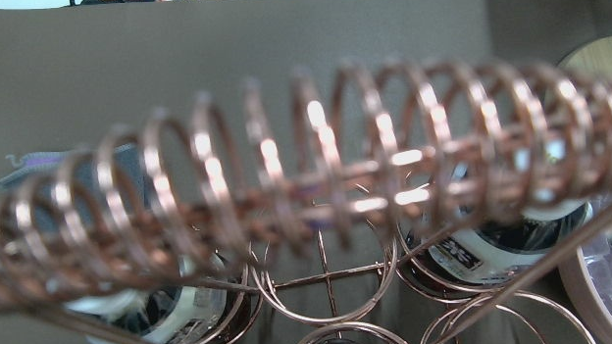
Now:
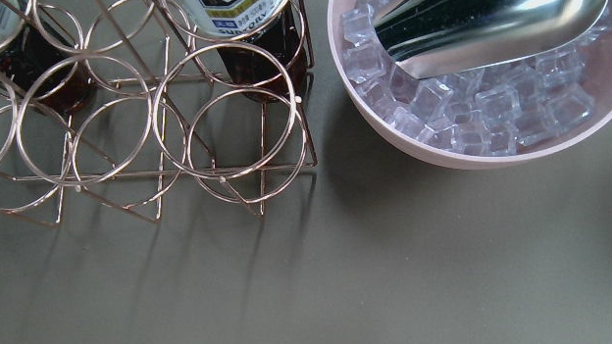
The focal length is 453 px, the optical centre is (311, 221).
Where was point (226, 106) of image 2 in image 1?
[397, 301]
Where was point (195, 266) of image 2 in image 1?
out of view
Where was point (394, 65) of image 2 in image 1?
out of view
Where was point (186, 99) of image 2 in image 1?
[351, 296]
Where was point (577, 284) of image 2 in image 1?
out of view
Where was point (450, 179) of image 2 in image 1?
out of view
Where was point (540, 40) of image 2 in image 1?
out of view
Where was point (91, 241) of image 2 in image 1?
out of view
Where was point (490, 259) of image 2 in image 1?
out of view
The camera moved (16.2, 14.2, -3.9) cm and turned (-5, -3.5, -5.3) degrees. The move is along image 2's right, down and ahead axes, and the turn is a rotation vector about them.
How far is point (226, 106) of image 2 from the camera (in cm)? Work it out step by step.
In image 1: (397, 301)
Lens distortion: small
With the camera's turn undone = (397, 301) rotated by (5, 3.5, 5.3) degrees = (419, 270)
Shift in x = 419 - 226 = 193 px
Pixels from centre = 419 - 311 = 108 px
Depth = (focal length × move right - pixels from centre × move ahead) / shift = (453 × 16.2 - 108 × (-3.9)) / 193 = (7338.6 - (-421.2)) / 193 = 7759.8 / 193 = 40.2 cm
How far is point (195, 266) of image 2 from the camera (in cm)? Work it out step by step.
In image 1: out of view, so can't triangulate
Estimated depth ≈ 37.5 cm
